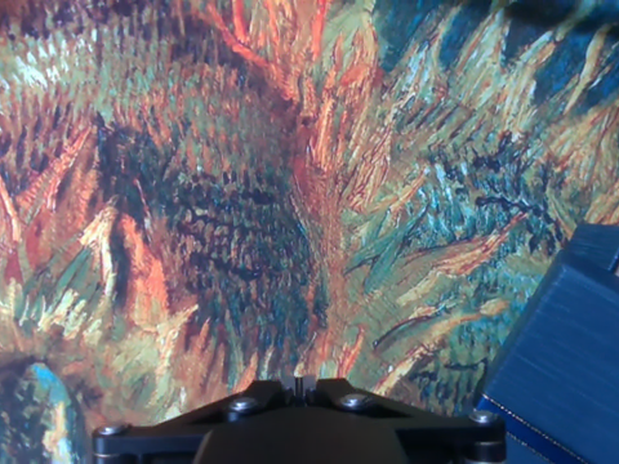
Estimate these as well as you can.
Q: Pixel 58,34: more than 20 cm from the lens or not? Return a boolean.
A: True
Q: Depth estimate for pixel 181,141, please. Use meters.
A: I'd say 0.369 m.
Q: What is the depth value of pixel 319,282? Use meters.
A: Roughly 0.367 m.
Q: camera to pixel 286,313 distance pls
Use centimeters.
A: About 36.9 cm from the camera.
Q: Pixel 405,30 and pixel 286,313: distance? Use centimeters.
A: About 19.0 cm.
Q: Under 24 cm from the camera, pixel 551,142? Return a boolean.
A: False
